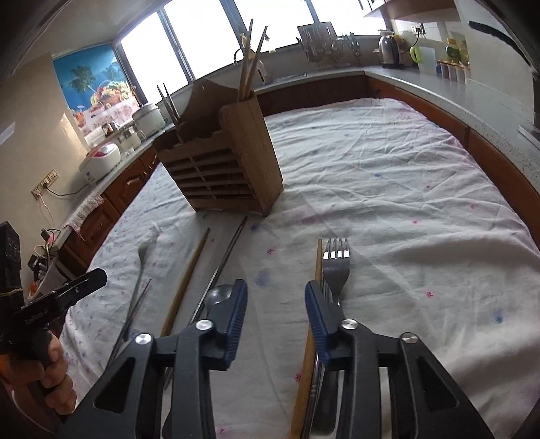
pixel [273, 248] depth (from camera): 22 cm
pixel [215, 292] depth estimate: 20 cm
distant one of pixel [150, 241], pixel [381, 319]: pixel [150, 241]
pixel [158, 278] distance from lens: 24 cm
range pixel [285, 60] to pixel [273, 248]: 177 cm
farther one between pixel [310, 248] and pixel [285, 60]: pixel [285, 60]
